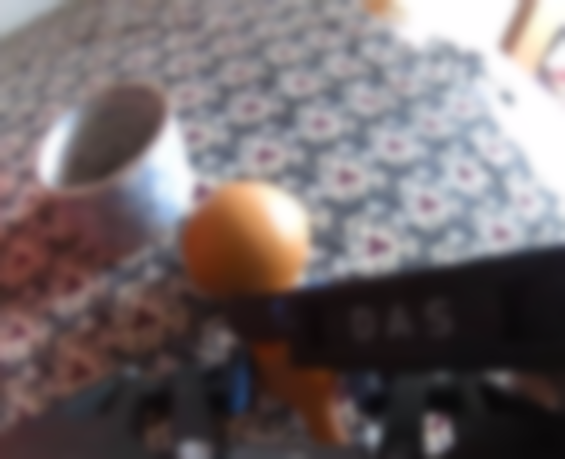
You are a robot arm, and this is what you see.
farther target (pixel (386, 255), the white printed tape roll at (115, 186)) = Pixel (386, 255).
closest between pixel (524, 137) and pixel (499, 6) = Pixel (524, 137).
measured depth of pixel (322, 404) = 12.0 cm.
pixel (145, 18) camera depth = 34.2 cm.
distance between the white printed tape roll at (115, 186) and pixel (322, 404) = 12.6 cm.
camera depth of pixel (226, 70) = 27.6 cm.
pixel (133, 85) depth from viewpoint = 17.6 cm.
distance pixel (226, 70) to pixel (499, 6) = 115.6 cm.
